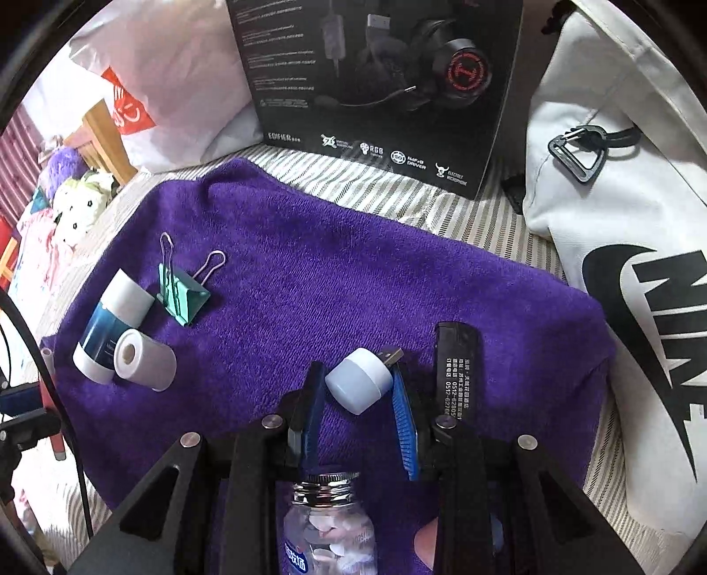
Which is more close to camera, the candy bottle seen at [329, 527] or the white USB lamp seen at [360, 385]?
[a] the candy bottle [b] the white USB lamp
[a]

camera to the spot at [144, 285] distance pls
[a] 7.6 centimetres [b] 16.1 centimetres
[b]

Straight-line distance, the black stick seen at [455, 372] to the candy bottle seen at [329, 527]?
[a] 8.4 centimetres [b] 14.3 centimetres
[a]

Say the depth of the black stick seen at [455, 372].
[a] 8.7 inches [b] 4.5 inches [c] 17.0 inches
[b]

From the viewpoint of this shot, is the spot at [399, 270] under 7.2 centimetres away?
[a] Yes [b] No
[b]

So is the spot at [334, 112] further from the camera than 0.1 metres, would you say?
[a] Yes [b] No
[a]

